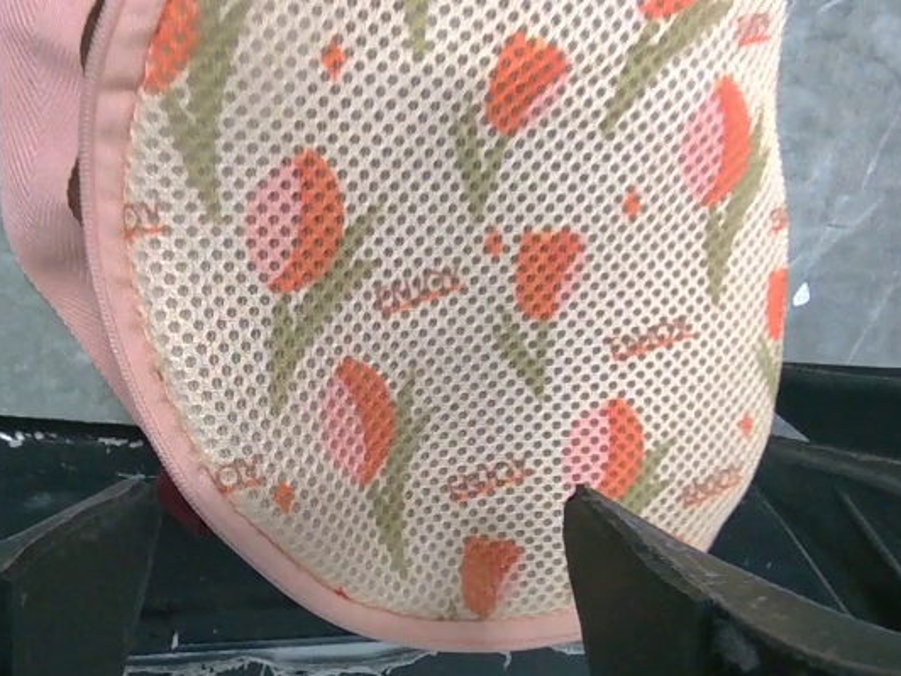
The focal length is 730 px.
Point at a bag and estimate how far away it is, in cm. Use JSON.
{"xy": [397, 224], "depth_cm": 16.1}
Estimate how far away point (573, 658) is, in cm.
27.7
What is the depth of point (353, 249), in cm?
15.8
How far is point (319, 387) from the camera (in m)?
0.159
